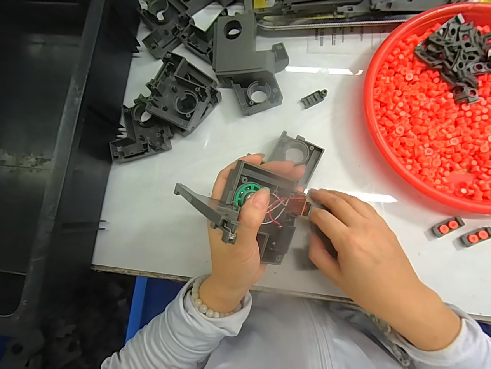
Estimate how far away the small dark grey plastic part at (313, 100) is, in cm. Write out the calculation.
Edges: (302, 104), (327, 91)
True span ≈ 3.8 cm
Apparent span = √((327 - 302)² + (104 - 91)²) = 28 px
Focal length ≈ 230 px
Distance = focal length · true span / apparent span = 230 · 3.8 / 28 = 31.2 cm
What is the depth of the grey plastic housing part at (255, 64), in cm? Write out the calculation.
Edges: (249, 13), (249, 115)
True span ≈ 13.5 cm
Apparent span = 115 - 13 = 102 px
Distance = focal length · true span / apparent span = 230 · 13.5 / 102 = 30.4 cm
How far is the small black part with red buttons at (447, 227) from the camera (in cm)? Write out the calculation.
Edges: (432, 233), (461, 219)
True span ≈ 3.9 cm
Apparent span = √((461 - 432)² + (233 - 219)²) = 32 px
Distance = focal length · true span / apparent span = 230 · 3.9 / 32 = 28.0 cm
